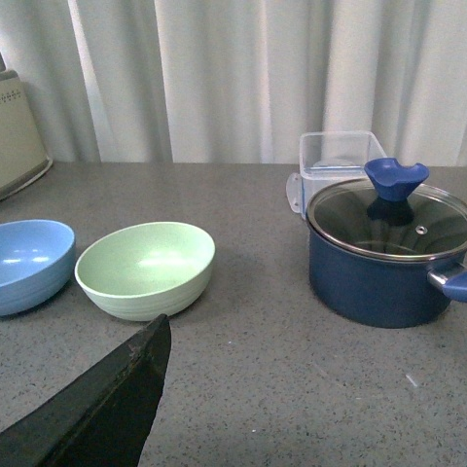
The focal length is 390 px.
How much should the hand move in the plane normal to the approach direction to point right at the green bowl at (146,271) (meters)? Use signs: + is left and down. (0.170, 0.180)
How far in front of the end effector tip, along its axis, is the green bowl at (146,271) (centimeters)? 28.0
